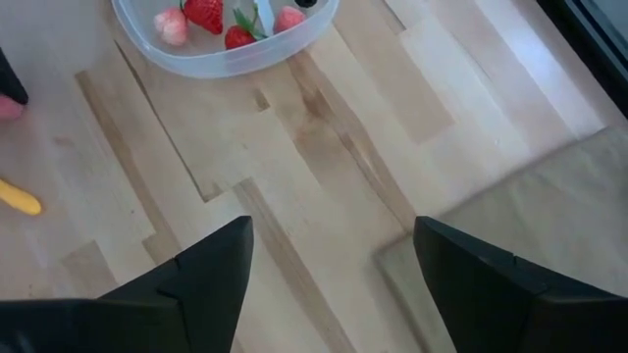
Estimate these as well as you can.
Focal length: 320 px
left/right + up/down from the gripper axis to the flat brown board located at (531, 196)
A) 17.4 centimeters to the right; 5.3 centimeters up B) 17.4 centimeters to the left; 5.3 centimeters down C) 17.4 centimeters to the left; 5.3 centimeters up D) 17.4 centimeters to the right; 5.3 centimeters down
D
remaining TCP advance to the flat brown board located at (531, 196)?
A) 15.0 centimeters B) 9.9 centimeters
A
